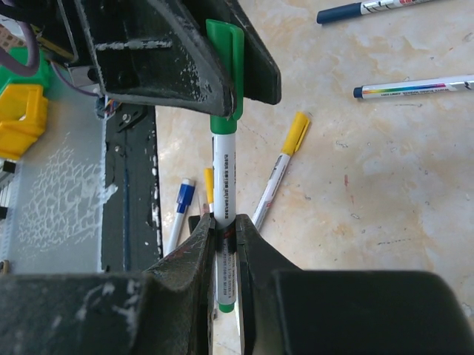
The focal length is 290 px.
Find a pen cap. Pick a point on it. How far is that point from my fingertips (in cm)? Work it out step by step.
Where the fingertips would meet: at (229, 219), depth ≈ 14.9 cm
Pen cap: at (300, 123), depth ≈ 26.6 cm
Ahead = object depth − fingertip depth = 26.6 − 14.9 = 11.7 cm
Right of the fingertips ≈ 6.2 cm
Down from the fingertips ≈ -7.2 cm
Total distance = √(ahead² + right² + down²) = √(11.7² + 6.2² + (-7.2)²) = 15.1 cm
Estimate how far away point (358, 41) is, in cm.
26.3
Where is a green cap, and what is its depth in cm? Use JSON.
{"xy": [226, 308], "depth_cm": 15.0}
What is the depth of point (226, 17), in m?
0.112
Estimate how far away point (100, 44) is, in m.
0.131
